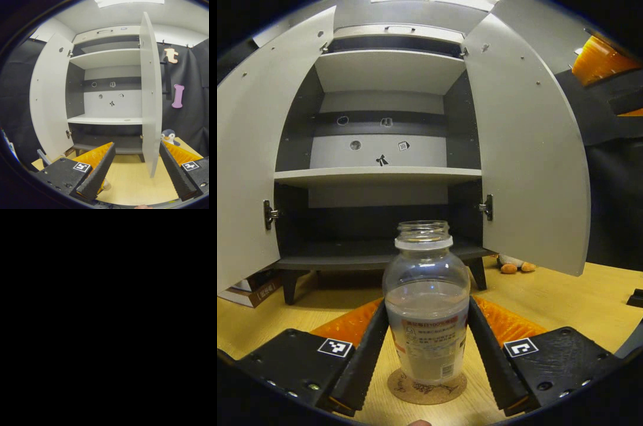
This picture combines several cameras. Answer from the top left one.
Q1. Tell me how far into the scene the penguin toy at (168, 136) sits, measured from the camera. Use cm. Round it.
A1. 50 cm.

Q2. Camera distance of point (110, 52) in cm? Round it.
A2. 48 cm.

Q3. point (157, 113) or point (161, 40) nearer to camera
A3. Point (157, 113).

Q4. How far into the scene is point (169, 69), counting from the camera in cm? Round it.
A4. 75 cm.

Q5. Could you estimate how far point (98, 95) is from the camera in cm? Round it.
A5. 79 cm.

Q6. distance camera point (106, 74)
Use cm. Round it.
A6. 75 cm.

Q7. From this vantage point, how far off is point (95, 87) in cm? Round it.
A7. 79 cm.

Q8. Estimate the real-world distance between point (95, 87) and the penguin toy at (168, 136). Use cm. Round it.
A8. 74 cm.

